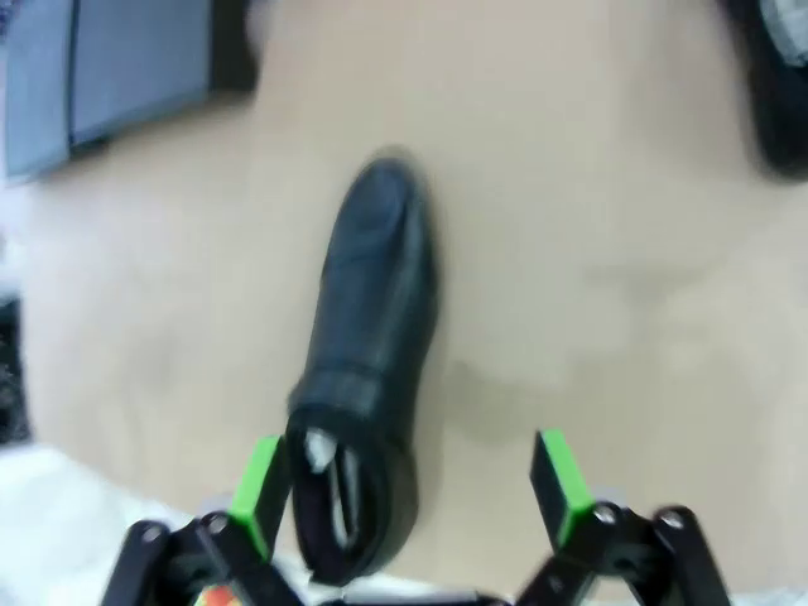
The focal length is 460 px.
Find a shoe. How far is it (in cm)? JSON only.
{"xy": [351, 403], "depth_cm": 24.1}
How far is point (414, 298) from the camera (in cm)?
27.5
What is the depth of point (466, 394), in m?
0.309
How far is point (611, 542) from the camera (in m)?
0.085
